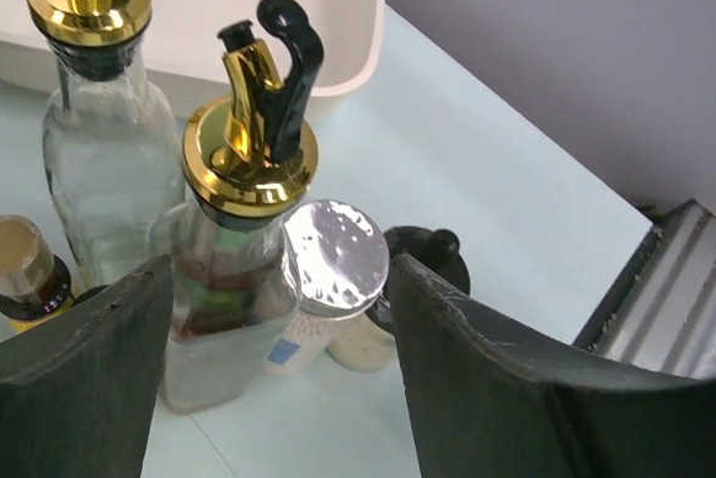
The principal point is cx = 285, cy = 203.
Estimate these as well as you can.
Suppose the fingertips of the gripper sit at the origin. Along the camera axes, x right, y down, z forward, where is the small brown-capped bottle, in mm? (-108, 11, 73)
